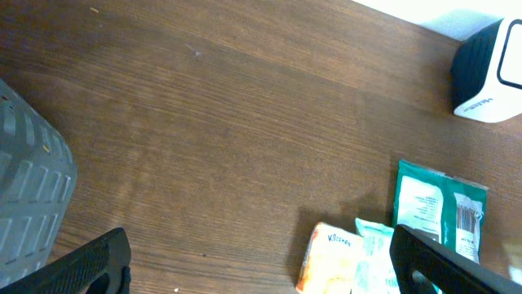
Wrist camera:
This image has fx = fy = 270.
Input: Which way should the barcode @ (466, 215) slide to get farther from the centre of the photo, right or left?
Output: Right.
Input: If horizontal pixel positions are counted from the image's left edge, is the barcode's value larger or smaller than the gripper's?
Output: Larger.
